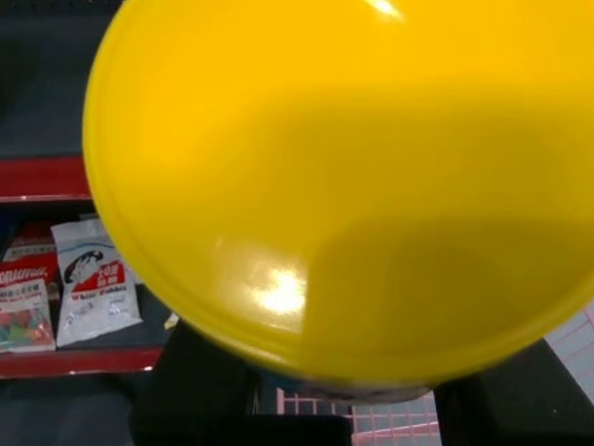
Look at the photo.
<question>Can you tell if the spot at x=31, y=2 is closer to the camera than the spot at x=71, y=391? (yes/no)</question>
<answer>Yes</answer>
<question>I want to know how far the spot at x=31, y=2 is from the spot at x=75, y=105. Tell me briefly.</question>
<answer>Just about 24.6 centimeters.</answer>
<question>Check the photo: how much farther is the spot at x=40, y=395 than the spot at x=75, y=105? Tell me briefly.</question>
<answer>The spot at x=40, y=395 sits 61.2 centimeters further back.</answer>
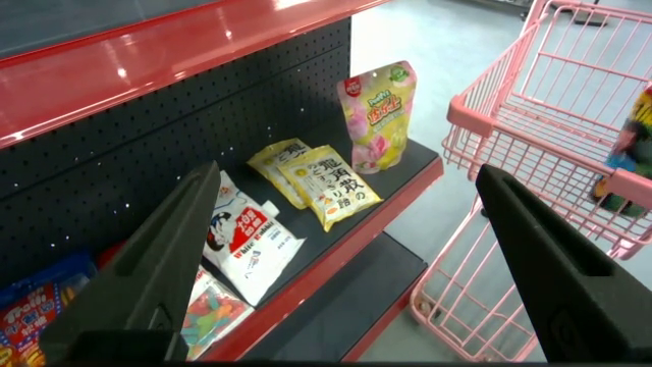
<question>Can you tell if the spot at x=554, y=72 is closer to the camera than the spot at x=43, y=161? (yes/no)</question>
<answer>No</answer>
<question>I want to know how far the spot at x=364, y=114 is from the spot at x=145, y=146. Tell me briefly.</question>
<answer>Just about 38.5 centimeters.</answer>
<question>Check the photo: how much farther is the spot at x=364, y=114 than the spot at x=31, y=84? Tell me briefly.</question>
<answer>The spot at x=364, y=114 sits 42.5 centimeters further back.</answer>
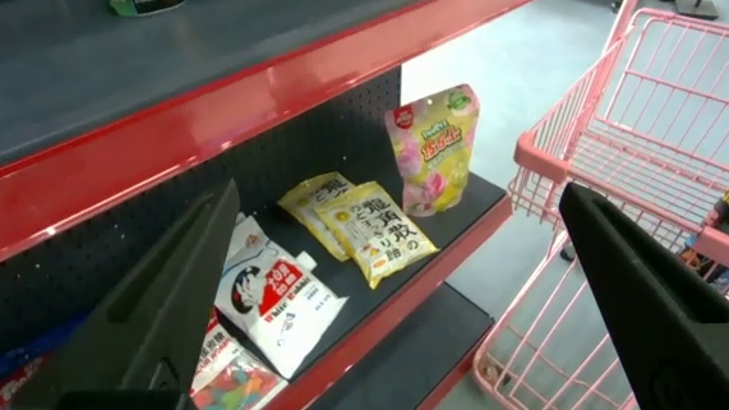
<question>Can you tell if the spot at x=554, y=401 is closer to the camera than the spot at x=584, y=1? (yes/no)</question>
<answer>Yes</answer>
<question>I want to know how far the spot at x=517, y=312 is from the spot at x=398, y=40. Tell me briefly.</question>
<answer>Just about 92.6 centimeters.</answer>
